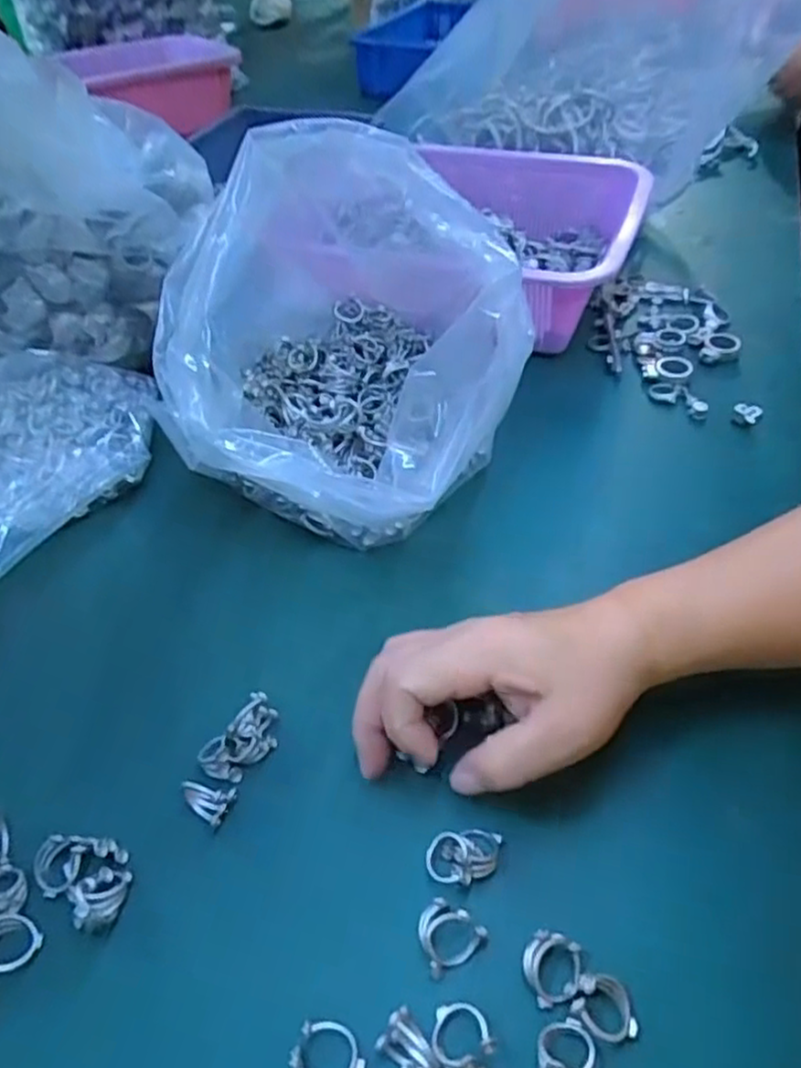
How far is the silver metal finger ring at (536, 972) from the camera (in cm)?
26.8
